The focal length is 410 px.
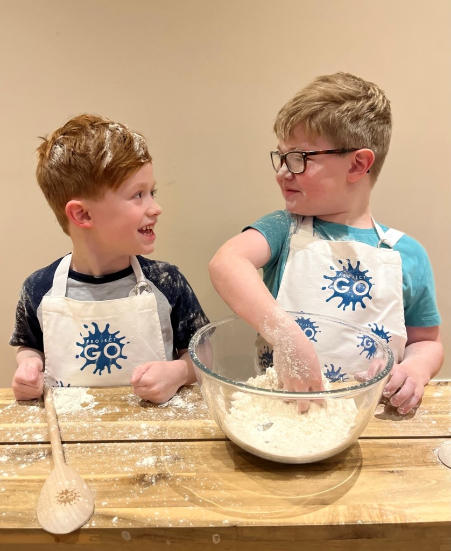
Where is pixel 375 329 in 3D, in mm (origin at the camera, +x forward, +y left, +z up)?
(1013, -366, -131)

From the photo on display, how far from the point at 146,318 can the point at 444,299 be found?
1.09 metres

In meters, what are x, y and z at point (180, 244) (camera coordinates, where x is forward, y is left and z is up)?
(1.44, 0.16, 0.11)

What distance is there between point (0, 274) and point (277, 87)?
113 cm

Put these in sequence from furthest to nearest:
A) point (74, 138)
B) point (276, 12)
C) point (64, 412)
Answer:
point (276, 12)
point (74, 138)
point (64, 412)

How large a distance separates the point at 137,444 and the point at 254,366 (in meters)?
0.29

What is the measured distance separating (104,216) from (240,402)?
549 mm

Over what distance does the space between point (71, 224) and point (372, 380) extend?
2.51 ft

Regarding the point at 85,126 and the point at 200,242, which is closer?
the point at 85,126

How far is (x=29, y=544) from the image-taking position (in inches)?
21.8

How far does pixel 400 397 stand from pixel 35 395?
0.73 meters

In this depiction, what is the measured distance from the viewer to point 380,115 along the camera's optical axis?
1.02 m

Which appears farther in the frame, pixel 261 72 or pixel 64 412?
pixel 261 72

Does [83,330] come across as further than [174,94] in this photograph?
No

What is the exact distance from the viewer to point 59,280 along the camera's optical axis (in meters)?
1.03

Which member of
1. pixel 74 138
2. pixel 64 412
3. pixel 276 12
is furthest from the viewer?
pixel 276 12

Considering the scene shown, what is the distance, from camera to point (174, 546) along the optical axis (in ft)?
1.81

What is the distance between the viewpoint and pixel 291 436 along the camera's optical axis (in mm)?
629

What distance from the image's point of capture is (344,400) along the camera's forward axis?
600mm

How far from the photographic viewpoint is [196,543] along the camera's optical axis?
55 cm

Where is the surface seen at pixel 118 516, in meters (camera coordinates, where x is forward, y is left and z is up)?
(0.56, 0.14, -0.32)

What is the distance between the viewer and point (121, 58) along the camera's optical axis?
1.25m

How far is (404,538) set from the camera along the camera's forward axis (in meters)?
0.55
